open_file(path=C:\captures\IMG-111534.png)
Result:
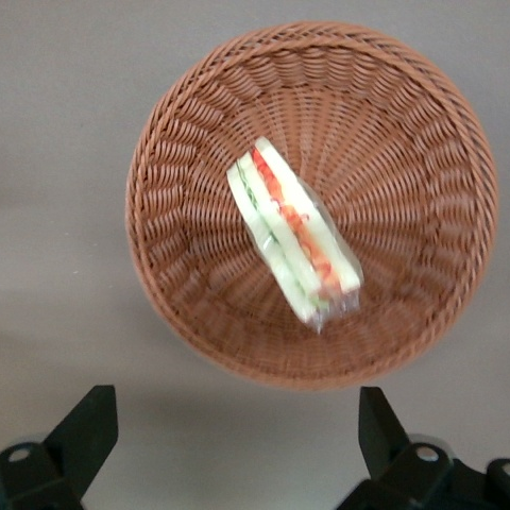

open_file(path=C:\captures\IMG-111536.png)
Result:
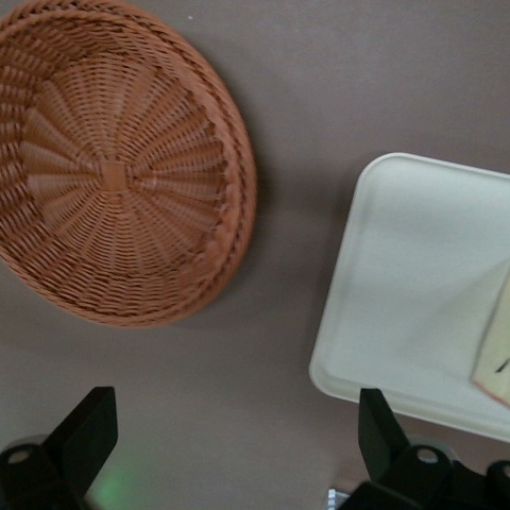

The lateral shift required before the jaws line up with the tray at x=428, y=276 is 0.16m right.
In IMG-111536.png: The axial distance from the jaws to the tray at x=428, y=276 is 0.23m.
